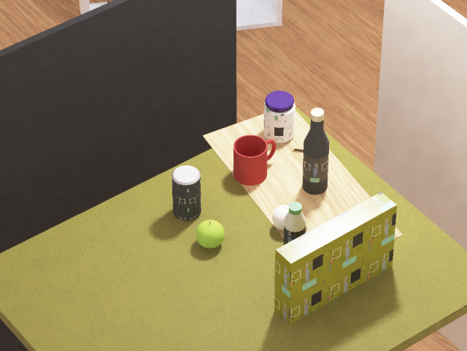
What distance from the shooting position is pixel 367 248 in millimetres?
3993

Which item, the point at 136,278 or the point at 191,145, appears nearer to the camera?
the point at 136,278

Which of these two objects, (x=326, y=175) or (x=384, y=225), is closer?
(x=384, y=225)

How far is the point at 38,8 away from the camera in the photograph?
6.04m

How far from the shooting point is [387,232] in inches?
157.76

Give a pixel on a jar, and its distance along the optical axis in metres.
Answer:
[279, 116], 4.340 metres

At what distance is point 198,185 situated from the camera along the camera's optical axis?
4.15 metres

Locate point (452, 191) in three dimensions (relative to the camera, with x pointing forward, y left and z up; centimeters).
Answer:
(462.1, -55.8, -4.2)

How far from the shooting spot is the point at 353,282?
4035mm

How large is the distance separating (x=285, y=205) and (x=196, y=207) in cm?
21.6

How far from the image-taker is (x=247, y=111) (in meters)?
5.65

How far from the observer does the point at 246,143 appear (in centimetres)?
430.8

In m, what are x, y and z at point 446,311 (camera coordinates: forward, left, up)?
(3.995, -0.471, -0.301)

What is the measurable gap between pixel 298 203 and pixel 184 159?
79.4cm

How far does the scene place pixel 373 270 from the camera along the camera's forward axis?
4.06 m

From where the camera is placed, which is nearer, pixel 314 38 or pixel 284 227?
pixel 284 227

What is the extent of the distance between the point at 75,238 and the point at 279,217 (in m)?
0.47

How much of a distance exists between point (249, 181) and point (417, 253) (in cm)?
44.3
